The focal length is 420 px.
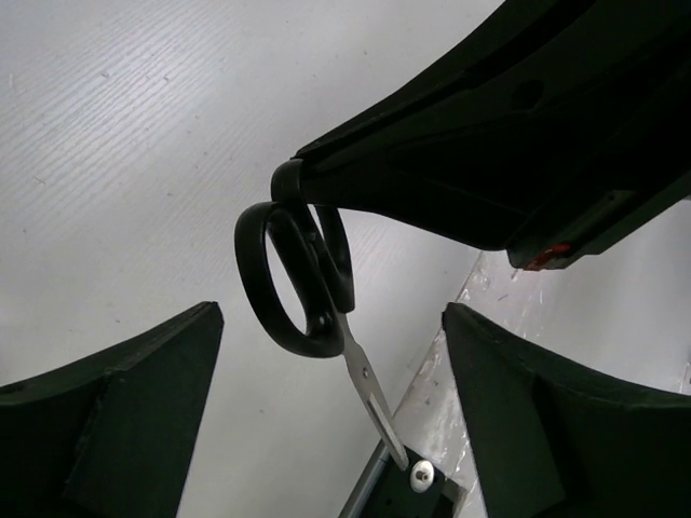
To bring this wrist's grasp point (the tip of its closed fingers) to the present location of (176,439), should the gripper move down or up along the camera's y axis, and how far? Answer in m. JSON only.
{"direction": "down", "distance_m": 0.031}

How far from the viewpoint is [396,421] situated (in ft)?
1.324

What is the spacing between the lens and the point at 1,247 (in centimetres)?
26.2

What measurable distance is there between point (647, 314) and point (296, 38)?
2.125 feet

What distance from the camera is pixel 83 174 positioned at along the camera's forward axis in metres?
0.288

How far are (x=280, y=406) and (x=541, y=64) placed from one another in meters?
0.312

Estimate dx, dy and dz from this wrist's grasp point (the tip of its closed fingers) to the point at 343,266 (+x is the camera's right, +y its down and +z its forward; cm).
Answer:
(0.4, -1.6, 0.5)

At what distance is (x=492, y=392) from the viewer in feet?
0.333

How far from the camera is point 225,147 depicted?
34.0cm

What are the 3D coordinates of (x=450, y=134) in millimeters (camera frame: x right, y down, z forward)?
(30, -38, 123)

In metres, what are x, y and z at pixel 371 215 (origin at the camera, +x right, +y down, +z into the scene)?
(0.022, -0.048, 0.408)

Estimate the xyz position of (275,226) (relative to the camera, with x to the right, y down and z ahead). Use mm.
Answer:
(-21, -11, 124)

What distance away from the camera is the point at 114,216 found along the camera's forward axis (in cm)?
29.6

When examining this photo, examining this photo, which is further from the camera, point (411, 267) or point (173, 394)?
point (411, 267)

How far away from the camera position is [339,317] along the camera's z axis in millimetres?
145

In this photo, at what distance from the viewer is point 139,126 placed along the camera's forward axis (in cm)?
30.8

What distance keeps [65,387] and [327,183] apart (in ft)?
0.305

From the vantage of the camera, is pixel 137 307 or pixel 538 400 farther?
pixel 137 307

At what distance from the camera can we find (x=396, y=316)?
1.358 ft

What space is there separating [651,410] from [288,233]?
0.098m

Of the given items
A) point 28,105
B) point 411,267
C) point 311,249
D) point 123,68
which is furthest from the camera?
point 411,267

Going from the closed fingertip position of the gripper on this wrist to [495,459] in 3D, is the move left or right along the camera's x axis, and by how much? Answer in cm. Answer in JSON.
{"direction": "right", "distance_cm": 4.1}

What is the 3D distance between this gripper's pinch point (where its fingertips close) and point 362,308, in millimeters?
247

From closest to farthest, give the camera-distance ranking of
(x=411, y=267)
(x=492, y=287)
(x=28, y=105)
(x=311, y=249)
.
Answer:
(x=311, y=249) < (x=28, y=105) < (x=411, y=267) < (x=492, y=287)

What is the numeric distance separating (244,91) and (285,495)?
0.336 metres
